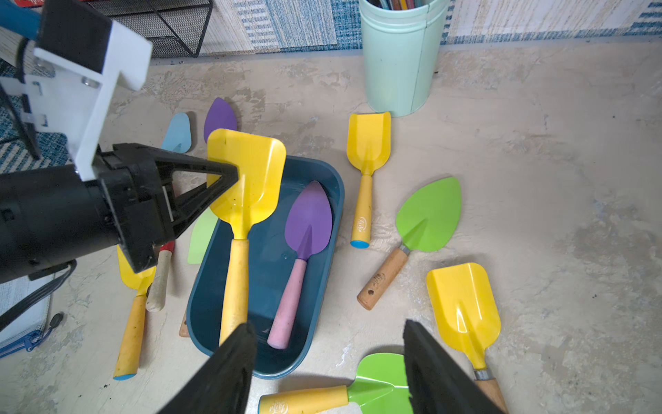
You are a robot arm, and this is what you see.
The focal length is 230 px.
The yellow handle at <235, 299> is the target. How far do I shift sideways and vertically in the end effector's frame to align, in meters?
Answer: Left by 0.086 meters and down by 0.082 meters.
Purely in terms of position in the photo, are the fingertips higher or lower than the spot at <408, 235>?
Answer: Lower.
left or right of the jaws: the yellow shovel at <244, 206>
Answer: Left.
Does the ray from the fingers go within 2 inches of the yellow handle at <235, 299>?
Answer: Nope.
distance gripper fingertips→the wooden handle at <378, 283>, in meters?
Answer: 0.206 meters.
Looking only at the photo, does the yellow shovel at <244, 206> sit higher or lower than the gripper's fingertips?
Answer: Higher.
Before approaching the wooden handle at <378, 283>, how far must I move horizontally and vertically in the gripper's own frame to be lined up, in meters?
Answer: Right by 0.061 meters and down by 0.121 meters.
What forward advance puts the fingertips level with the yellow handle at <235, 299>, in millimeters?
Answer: 94 millimeters.
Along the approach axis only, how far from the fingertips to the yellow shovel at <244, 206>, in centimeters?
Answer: 14.6 centimeters.
